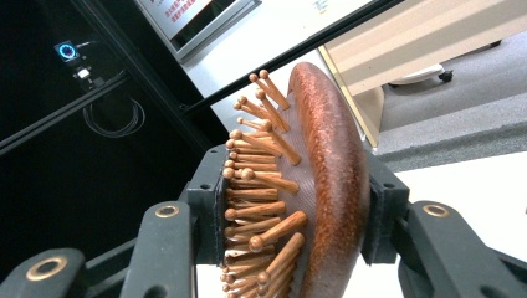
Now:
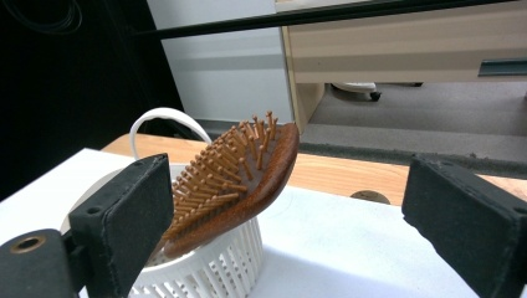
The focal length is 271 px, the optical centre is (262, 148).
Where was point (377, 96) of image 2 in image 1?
[448, 75]
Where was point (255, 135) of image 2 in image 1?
moved
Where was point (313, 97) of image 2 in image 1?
[375, 103]
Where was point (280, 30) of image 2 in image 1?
[318, 52]
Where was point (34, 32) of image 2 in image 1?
[112, 140]
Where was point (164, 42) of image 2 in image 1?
[214, 107]
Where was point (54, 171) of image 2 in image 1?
hidden
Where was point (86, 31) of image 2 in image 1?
[150, 123]
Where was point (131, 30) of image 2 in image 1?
[184, 107]
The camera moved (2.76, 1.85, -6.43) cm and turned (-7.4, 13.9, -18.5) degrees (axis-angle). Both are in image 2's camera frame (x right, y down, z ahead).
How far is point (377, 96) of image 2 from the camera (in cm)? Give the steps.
Same point in image 1: (448, 75)
Lens distortion: small
With the camera's turn undone = (448, 75) rotated by (7.4, -13.9, 18.5) degrees = (385, 96)
Disparity in x = 385 - 377 = 8 px, too small to triangulate
Depth by eye ~ 173.6 cm
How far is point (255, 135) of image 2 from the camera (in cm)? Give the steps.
Same point in image 1: it moved, so can't triangulate
Depth by eye ~ 16.7 cm
